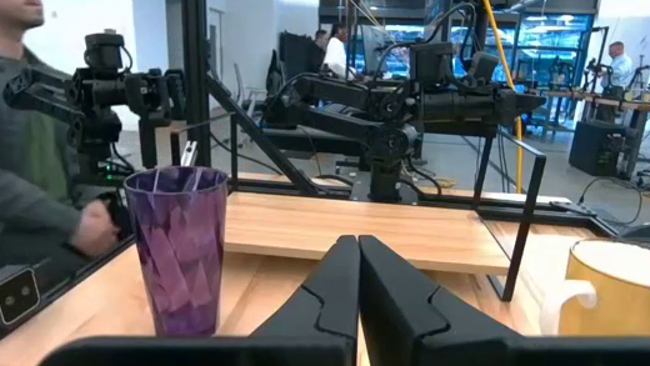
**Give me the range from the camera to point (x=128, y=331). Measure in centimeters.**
around 39 centimeters

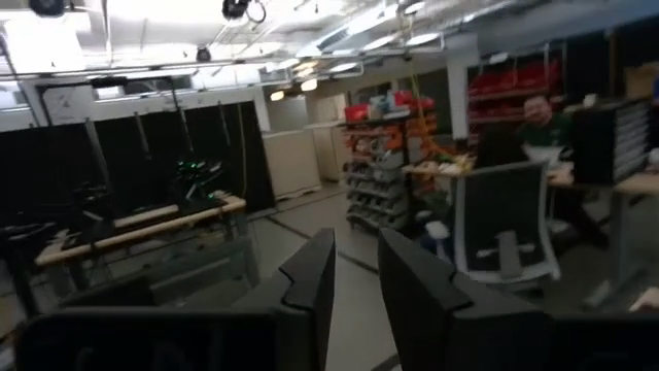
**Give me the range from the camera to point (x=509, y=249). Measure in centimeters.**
around 162 centimeters

